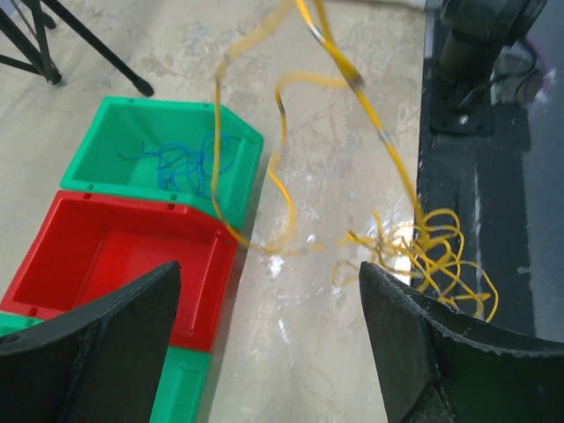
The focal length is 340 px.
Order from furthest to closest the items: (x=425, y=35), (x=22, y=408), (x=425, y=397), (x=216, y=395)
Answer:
(x=425, y=35), (x=216, y=395), (x=425, y=397), (x=22, y=408)

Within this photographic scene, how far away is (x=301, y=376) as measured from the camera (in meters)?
0.321

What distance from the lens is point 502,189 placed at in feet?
1.223

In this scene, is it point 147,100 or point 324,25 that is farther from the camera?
point 324,25

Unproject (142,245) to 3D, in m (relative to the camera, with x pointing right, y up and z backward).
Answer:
(-0.164, -0.035, -0.386)

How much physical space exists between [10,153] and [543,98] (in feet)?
2.291

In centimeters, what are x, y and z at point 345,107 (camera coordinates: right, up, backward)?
(7.6, 13.8, -44.6)

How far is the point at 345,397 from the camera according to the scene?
1.017 ft

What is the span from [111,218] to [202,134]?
5.40 inches

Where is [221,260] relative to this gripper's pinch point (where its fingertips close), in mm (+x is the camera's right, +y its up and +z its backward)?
(-56, -20, -187)

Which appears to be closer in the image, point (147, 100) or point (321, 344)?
point (321, 344)

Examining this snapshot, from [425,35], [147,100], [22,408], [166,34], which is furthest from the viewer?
[166,34]

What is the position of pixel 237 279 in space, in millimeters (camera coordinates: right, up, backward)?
(-53, -69, -365)

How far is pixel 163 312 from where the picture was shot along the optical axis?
0.128m

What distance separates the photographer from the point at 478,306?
1.070 ft

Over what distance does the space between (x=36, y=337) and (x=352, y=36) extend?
535 mm

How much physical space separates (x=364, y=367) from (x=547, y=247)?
22.1cm

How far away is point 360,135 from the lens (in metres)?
0.427

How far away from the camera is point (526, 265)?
0.337 meters

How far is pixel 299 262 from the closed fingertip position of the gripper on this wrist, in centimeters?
22.1

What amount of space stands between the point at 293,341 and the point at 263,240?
11.1 cm

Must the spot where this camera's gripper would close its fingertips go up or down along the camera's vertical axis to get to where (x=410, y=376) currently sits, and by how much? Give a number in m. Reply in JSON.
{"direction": "down", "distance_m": 0.019}

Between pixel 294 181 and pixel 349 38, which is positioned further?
pixel 349 38

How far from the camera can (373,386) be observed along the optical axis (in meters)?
0.312

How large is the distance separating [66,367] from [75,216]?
12.74 inches

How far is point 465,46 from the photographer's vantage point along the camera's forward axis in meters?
0.382

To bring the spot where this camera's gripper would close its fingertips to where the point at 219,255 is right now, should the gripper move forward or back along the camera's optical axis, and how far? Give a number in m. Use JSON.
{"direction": "forward", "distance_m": 0.187}
